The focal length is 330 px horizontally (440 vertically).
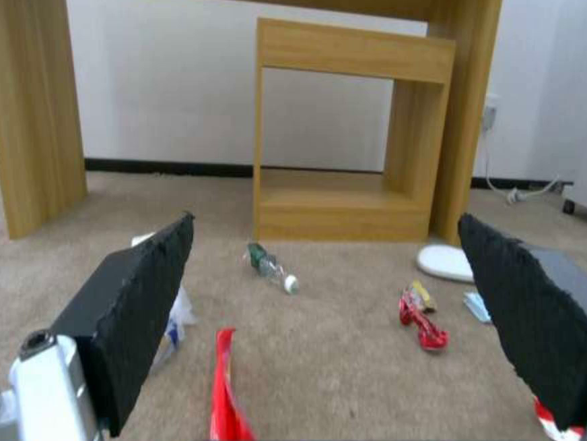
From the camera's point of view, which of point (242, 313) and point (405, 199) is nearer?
point (242, 313)

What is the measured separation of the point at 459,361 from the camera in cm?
62.9

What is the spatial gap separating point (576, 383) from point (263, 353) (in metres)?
0.58

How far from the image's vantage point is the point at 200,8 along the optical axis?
144.3 centimetres

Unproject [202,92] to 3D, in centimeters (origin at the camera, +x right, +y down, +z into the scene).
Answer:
(-42.1, -44.8, 151.6)

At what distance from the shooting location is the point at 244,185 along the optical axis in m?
1.50

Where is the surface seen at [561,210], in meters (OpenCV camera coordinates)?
(1.309, -0.038, 1.531)

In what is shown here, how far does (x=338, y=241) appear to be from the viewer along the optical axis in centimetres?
105.8

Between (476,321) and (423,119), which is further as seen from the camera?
(423,119)

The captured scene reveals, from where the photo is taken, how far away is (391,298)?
0.80 metres

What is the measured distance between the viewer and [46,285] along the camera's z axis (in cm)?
76.0

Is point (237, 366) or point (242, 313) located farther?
point (242, 313)

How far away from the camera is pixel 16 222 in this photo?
0.93 meters

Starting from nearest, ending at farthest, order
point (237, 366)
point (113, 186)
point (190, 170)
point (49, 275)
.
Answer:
point (237, 366) < point (49, 275) < point (113, 186) < point (190, 170)

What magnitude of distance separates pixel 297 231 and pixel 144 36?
1.01 meters

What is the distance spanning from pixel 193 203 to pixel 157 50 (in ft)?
1.95

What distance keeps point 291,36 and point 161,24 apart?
830mm

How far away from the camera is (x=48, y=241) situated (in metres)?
0.94

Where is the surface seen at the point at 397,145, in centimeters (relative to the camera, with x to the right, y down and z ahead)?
(41.8, -22.4, 128.8)

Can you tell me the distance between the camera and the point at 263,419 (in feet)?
1.65

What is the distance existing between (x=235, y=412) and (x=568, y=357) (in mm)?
435

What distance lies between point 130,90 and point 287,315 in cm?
121.7

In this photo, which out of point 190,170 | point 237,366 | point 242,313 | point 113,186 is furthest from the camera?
point 190,170
